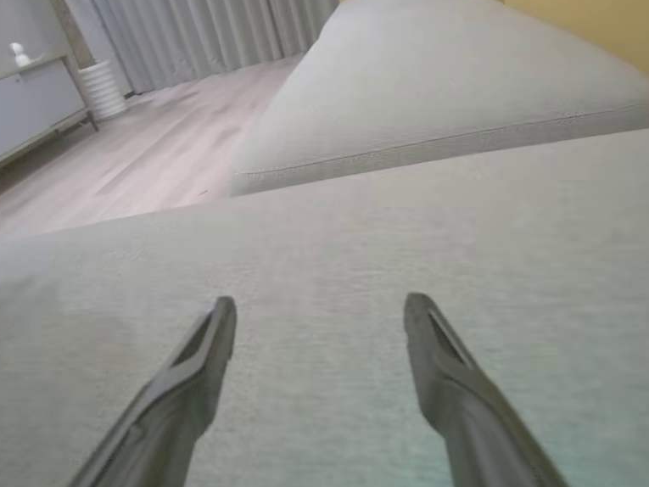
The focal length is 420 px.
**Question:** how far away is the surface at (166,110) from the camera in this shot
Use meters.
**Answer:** About 2.807 meters

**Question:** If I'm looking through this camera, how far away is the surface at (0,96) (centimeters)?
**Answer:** About 213.7 centimeters

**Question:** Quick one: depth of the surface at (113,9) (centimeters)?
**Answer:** About 342.2 centimeters

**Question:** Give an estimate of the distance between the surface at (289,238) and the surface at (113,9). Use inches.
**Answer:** About 158.8 inches

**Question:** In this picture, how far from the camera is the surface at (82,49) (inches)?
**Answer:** About 118.1 inches

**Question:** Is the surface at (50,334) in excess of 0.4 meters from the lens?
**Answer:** No

